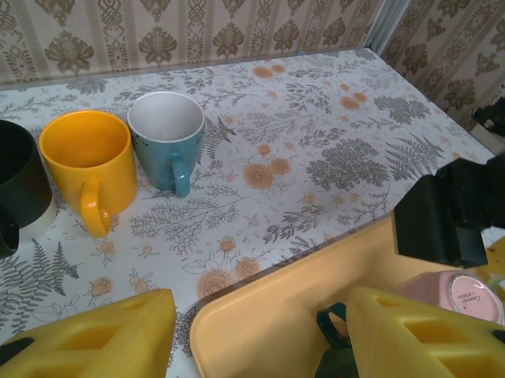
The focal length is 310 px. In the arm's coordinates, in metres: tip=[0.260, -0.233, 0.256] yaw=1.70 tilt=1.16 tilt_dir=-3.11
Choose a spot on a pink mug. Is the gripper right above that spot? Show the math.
Pink mug: pixel (461, 287)
Going straight down, the gripper lands: below the image
Error right in the image ≈ 0.206 m
Error up in the image ≈ 0.068 m
Image right, in the arm's axes = (cos(yaw), sin(yaw)) = (cos(1.70), sin(1.70)) = (-0.129, 0.992)
Image up, in the arm's axes = (-sin(yaw), cos(yaw)) = (-0.992, -0.129)
Move = error right * image right + error up * image up = 0.206 * (-0.129, 0.992) + 0.068 * (-0.992, -0.129) = (-0.094, 0.196) m
Target = tip + move = (0.260, -0.233) + (-0.094, 0.196) = (0.166, -0.037) m
Length of the move = sqrt((-0.094)^2 + 0.196^2) = 0.217 m
Lined up (within 0.02 m)? 0.217 >= 0.02, so no
